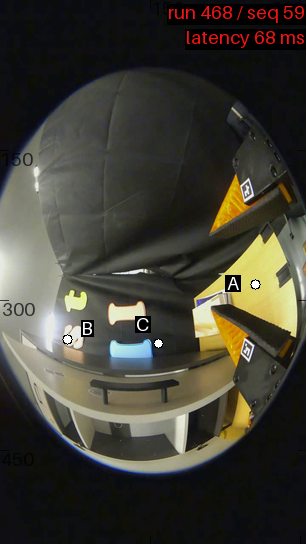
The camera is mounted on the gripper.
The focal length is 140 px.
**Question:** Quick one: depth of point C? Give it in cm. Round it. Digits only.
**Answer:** 85

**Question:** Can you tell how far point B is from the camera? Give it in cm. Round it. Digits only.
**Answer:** 72

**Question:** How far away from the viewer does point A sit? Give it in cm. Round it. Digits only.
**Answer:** 42

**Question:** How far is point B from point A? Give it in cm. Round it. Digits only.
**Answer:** 135

